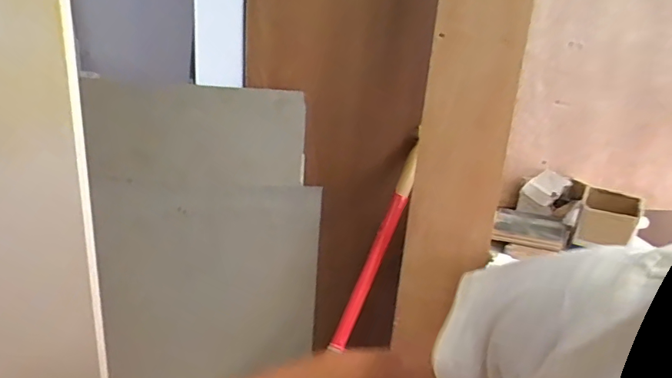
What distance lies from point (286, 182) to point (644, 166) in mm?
781

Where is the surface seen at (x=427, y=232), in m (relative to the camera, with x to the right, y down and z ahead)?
(0.173, 0.082, 0.938)

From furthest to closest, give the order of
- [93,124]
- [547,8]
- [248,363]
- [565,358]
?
[248,363] > [547,8] > [93,124] > [565,358]

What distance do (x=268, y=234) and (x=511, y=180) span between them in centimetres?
52.1

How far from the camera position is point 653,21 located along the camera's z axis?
0.982 metres

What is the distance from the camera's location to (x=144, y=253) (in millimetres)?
1001

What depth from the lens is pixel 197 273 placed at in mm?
1040

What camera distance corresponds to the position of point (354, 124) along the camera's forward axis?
102.0 cm

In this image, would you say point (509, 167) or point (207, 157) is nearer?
point (207, 157)

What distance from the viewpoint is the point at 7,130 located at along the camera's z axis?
0.457 m

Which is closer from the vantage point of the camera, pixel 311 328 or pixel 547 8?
pixel 547 8

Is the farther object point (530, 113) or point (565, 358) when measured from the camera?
point (530, 113)

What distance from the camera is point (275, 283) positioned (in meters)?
1.074

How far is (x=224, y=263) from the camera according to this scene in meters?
1.045

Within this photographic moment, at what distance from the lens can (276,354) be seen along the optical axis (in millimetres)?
1113

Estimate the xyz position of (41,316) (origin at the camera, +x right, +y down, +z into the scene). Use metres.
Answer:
(-0.292, 0.127, 0.496)

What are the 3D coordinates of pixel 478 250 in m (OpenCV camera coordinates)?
(0.268, 0.116, 0.939)

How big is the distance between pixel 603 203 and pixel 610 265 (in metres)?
0.735

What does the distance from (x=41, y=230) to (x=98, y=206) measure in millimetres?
478

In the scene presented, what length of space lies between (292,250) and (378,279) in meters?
0.206

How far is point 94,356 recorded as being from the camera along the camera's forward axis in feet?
1.677

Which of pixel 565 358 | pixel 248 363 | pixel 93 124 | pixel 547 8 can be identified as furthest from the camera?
pixel 248 363

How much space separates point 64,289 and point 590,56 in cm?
100.4
